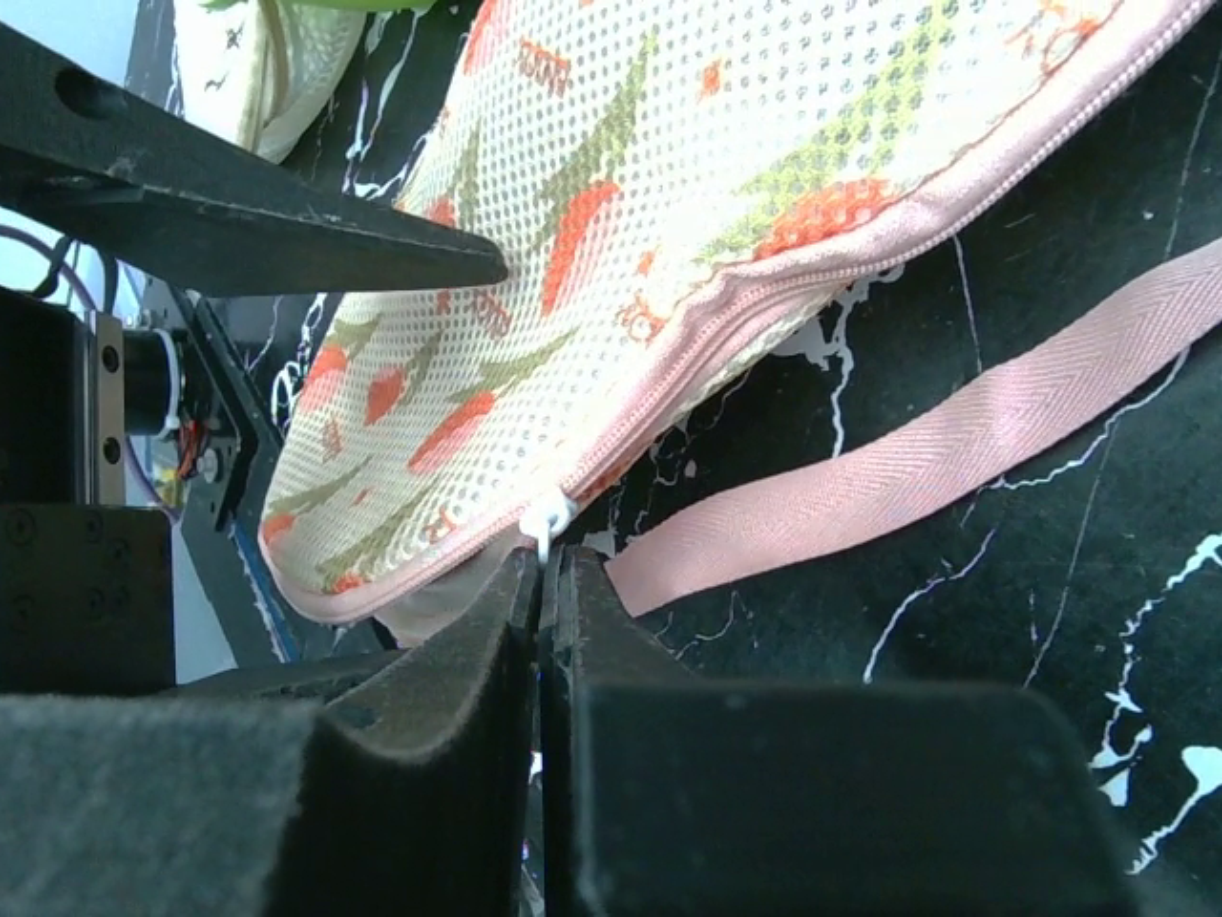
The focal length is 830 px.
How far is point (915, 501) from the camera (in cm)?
17.5
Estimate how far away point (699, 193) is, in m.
0.144
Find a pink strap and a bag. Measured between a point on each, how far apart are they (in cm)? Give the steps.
Pink strap: pixel (823, 507), depth ≈ 19.0 cm
Bag: pixel (705, 157), depth ≈ 14.4 cm
Offset in the image plane ≈ 7.1 cm
Depth offset = 19.0 − 14.4 = 4.6 cm
Straight-line distance = √(offset in the image plane² + depth offset²) = √(7.1² + 4.6²) = 8.5 cm
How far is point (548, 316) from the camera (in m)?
0.168
